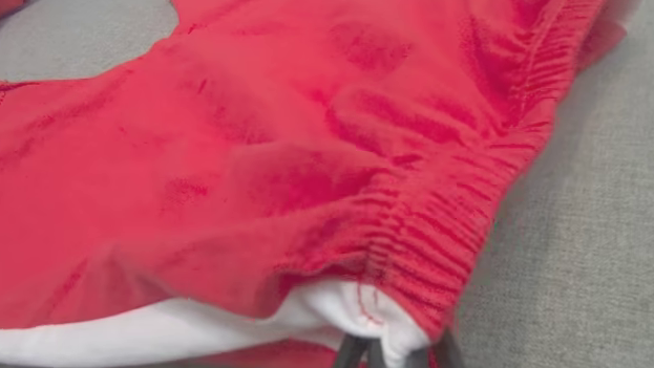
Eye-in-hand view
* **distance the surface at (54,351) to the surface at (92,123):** 0.128 meters
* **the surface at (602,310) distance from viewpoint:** 0.128 meters
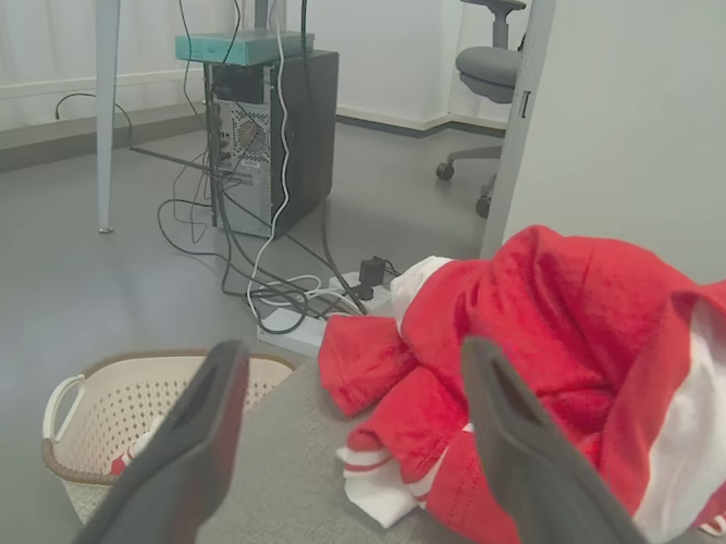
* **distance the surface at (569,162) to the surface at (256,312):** 0.669 meters
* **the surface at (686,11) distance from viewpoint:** 0.547 meters
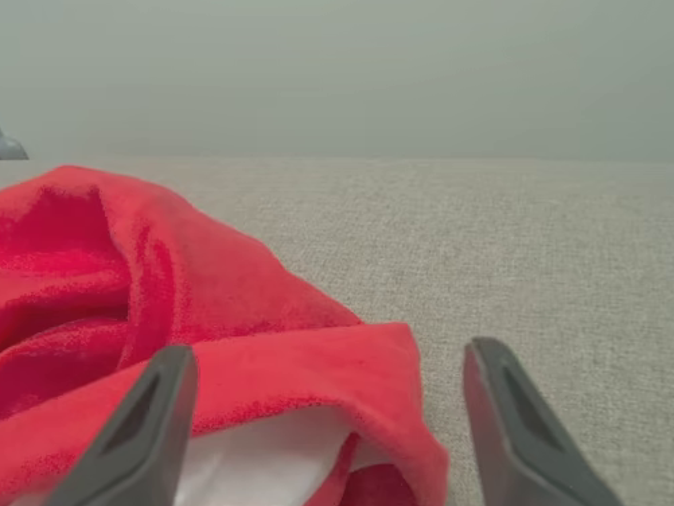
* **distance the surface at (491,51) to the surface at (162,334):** 0.484 meters
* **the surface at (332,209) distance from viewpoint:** 0.324 meters
